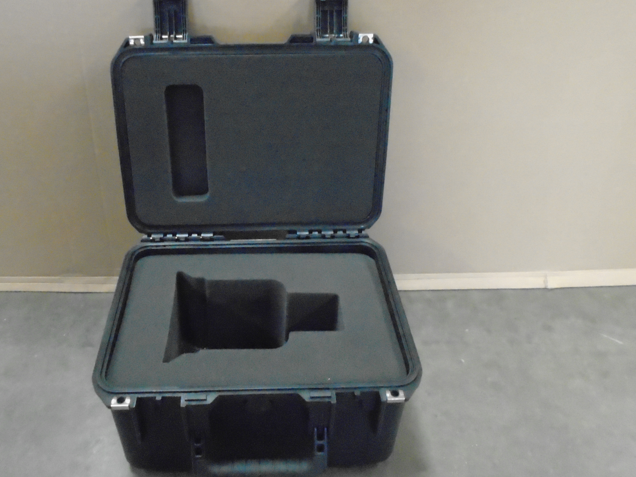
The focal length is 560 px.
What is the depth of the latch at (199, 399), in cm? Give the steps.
Endpoints: (180, 399), (217, 395)
True size ≈ 4.6 cm
Size in the image = √((217 - 180)² + (399 - 395)²) = 37 px
Depth = focal length · true size / size in the image = 560 · 4.6 / 37 = 69.6 cm
